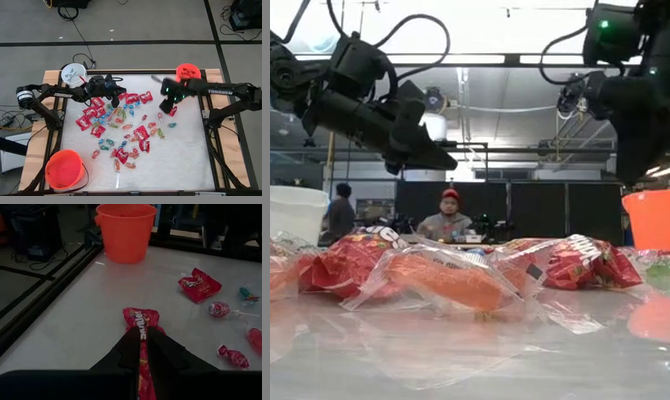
distance gripper fingertips→the red packet @ (141, 322)? Report lengths in meters.
It's 0.171 metres.

